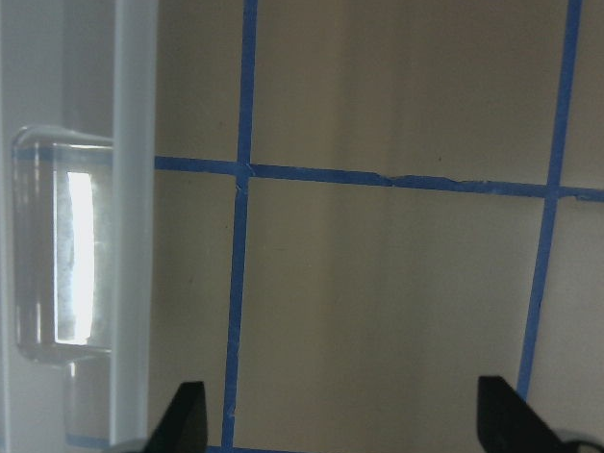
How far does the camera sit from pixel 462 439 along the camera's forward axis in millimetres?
375

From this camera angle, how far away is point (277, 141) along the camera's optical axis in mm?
341

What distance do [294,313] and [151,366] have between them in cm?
12.8

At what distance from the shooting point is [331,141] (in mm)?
340

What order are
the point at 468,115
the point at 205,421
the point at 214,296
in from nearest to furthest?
the point at 205,421 → the point at 468,115 → the point at 214,296

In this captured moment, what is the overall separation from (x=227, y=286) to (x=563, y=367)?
0.927 ft

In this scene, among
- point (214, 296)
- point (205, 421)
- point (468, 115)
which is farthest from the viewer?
point (214, 296)

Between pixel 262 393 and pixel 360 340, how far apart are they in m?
0.093

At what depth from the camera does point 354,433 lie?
376 mm

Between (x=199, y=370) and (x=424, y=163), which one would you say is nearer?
(x=424, y=163)

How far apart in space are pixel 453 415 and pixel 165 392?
0.790ft

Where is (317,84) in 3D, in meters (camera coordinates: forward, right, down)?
(0.334, 0.012, -0.106)

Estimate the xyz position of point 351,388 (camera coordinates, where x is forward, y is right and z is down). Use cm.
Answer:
(37.0, 4.1, 13.4)

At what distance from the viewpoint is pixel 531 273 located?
1.157ft

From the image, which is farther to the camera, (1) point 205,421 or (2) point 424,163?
(2) point 424,163

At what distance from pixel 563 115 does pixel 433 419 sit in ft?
0.863

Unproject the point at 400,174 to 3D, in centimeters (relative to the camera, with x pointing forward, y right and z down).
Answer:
(34.3, 7.6, -4.0)

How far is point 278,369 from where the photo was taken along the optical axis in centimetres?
36.9

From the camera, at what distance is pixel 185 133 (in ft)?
1.121

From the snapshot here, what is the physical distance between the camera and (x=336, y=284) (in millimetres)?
357

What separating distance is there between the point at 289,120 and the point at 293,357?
19.0 cm

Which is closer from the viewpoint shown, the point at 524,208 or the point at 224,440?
the point at 524,208

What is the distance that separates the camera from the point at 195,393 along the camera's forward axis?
0.445 ft
